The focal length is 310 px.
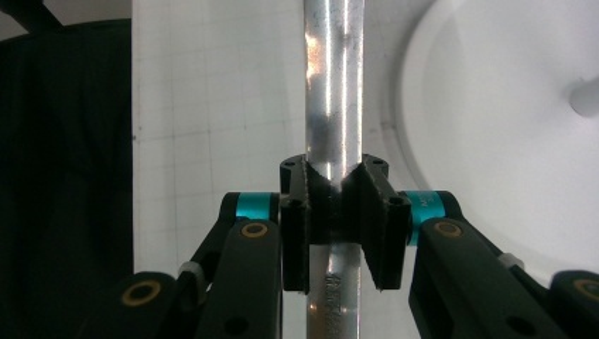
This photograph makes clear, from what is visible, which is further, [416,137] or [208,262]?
[416,137]

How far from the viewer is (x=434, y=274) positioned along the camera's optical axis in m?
0.061

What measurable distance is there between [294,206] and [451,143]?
5.30 inches

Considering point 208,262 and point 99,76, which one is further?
point 99,76

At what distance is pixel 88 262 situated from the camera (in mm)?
284

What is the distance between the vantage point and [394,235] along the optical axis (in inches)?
2.86

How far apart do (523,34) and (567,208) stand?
0.343 ft

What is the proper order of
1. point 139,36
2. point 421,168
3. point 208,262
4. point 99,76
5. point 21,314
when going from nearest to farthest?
1. point 208,262
2. point 421,168
3. point 139,36
4. point 21,314
5. point 99,76

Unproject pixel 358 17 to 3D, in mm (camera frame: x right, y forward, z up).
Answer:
(17, 91, 45)

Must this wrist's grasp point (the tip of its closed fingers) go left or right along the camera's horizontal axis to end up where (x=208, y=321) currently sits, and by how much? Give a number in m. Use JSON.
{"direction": "left", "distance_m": 0.022}

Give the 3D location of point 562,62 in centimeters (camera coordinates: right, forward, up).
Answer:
(15.4, 17.9, 6.2)

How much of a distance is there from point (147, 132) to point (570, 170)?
0.818 feet

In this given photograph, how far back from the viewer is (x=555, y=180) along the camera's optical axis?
6.54 inches

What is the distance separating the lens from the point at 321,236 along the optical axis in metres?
0.091

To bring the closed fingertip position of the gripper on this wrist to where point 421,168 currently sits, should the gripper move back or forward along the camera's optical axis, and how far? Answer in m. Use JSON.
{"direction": "forward", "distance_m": 0.059}

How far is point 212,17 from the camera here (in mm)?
211

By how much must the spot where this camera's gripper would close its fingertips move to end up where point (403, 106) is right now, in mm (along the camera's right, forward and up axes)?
(52, 67, 43)

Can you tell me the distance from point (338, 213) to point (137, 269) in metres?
0.148

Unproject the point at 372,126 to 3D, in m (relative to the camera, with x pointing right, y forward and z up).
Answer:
(0.045, 0.189, 0.026)

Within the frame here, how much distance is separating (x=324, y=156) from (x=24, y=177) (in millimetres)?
347

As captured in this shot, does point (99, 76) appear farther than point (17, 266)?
Yes

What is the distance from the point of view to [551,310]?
5.3 cm

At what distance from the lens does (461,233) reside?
0.066m

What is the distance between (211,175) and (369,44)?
13.2cm

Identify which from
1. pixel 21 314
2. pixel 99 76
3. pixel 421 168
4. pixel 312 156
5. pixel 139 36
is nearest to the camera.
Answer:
pixel 312 156

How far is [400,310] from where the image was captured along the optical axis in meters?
0.168

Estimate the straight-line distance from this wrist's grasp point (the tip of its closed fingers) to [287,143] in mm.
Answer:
83
